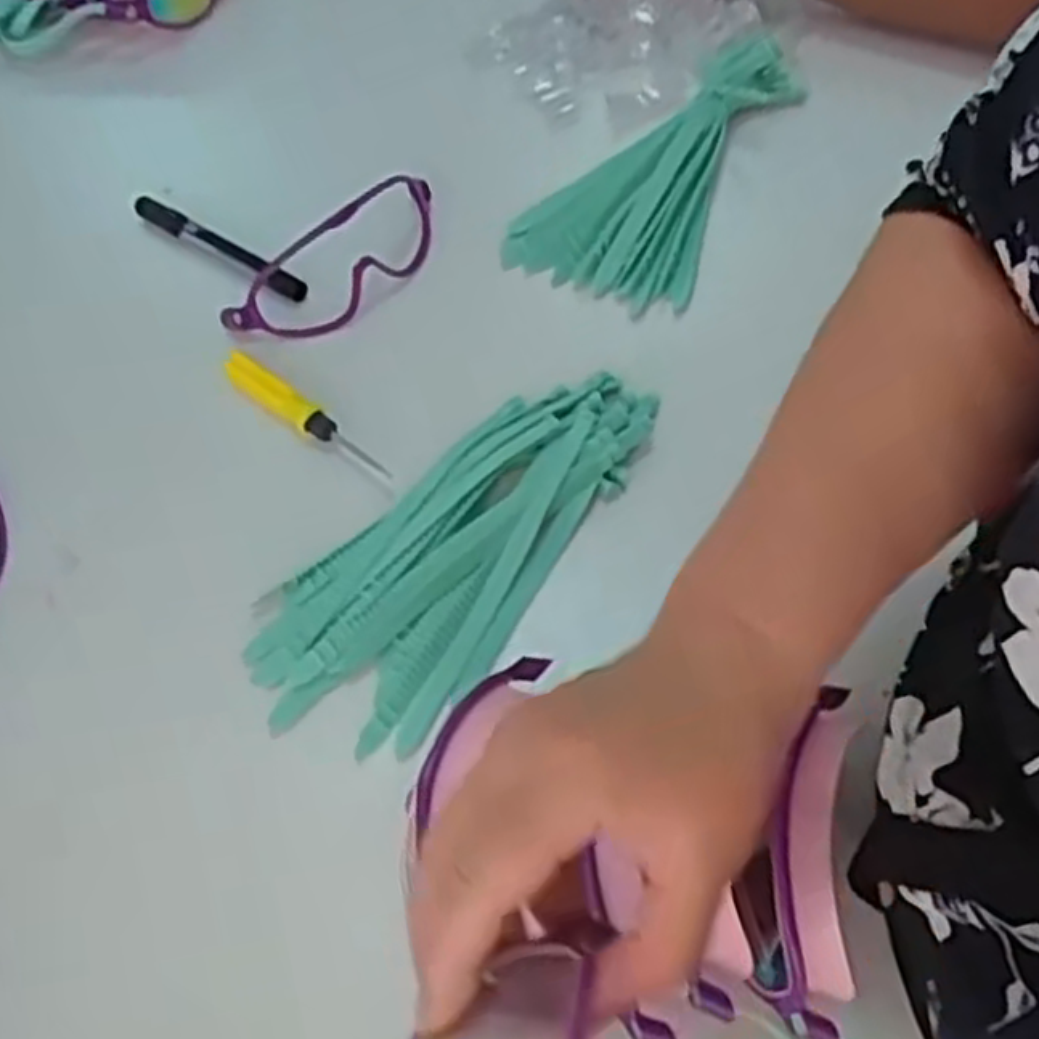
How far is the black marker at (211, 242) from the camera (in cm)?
68.0
